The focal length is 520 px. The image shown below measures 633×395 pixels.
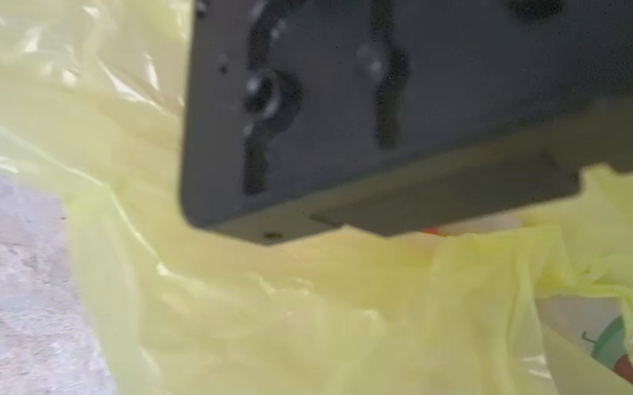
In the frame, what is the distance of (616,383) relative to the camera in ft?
0.702

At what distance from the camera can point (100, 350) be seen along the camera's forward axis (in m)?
0.227

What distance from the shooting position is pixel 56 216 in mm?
243

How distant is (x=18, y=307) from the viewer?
23.3 cm

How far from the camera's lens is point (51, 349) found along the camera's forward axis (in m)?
0.228

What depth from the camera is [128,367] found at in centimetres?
21.1

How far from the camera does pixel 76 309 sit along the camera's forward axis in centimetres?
23.2

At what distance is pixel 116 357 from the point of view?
21.7cm
